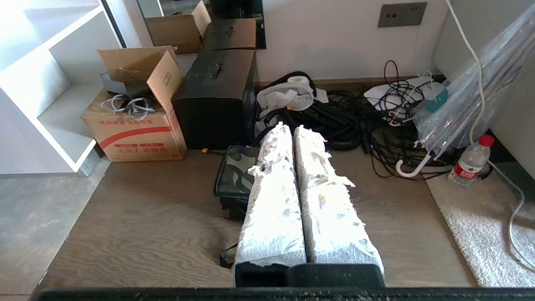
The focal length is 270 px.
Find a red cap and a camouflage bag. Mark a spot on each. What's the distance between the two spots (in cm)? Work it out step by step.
Red cap: at (485, 140), depth ~ 76.9 cm
Camouflage bag: at (235, 181), depth ~ 75.4 cm
Gap across the image ~ 73.0 cm
Depth gap = 76.9 - 75.4 = 1.5 cm
Straight-line distance = sqrt(gap across the image**2 + depth gap**2) = sqrt(73.0**2 + 1.5**2) = 73.0 cm
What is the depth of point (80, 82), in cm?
129.8
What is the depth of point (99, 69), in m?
1.250
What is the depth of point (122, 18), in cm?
112.0
